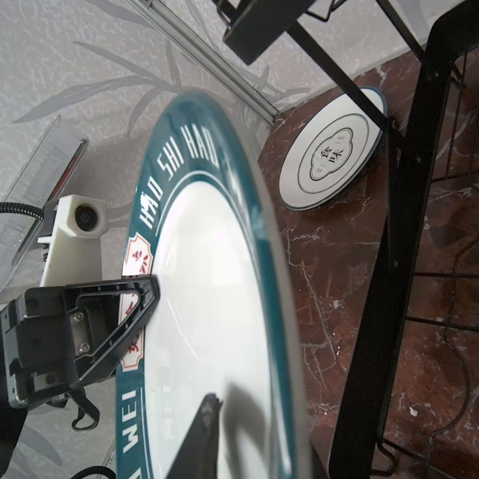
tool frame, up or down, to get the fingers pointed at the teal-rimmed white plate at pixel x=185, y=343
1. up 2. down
2.
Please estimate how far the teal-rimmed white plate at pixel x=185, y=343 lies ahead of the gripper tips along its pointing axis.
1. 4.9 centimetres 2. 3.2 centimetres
1.
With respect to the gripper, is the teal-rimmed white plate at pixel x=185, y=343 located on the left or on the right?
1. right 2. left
2.
